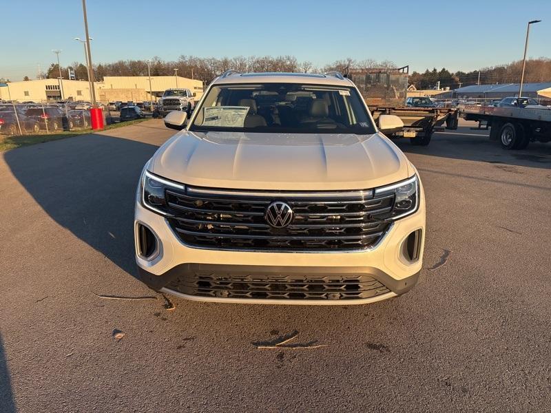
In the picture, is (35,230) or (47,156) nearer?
(35,230)

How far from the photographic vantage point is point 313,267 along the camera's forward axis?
2654mm

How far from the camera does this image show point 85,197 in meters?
7.07

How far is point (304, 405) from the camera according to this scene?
2.42 m

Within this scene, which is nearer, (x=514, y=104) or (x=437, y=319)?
(x=437, y=319)

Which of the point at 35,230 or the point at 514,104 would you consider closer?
the point at 35,230

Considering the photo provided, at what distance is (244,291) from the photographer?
2.75 metres

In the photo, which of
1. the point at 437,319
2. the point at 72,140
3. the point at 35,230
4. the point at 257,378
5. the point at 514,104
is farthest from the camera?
the point at 514,104

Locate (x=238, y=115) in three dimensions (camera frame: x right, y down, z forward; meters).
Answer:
(-0.38, -0.93, 4.32)

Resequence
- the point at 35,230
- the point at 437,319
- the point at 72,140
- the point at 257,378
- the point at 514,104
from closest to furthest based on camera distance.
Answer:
the point at 257,378 < the point at 437,319 < the point at 35,230 < the point at 72,140 < the point at 514,104

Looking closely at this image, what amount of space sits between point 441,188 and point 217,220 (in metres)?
6.32

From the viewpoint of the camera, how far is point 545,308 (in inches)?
137

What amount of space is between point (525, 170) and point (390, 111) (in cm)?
456

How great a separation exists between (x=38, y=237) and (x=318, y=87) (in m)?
3.79

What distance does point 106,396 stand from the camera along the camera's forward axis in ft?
8.07

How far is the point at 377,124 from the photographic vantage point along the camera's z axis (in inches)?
181

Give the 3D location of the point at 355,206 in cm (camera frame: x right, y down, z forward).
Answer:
(51, 0, 271)

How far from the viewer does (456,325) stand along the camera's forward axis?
128 inches

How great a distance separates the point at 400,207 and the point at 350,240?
0.44 m

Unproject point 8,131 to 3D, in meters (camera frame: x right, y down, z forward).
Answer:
(-12.90, -3.65, 20.44)

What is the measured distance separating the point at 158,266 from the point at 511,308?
2.85m

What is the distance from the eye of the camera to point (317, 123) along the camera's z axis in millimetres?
4254

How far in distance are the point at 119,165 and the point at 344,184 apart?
8768 millimetres
